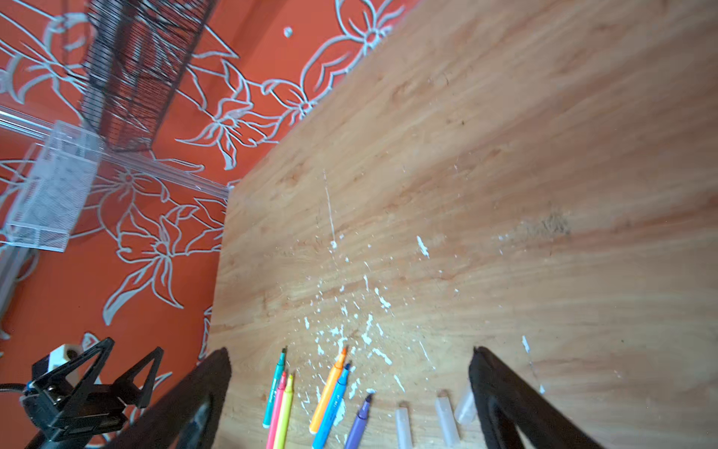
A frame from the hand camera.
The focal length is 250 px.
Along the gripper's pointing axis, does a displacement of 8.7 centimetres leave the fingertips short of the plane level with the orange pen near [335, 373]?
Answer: Yes
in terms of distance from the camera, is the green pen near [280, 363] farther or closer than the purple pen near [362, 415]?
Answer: Farther
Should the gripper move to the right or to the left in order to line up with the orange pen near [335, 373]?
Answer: Left
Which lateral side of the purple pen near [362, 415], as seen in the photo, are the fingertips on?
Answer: Left
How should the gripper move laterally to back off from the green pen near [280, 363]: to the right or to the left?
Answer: Right
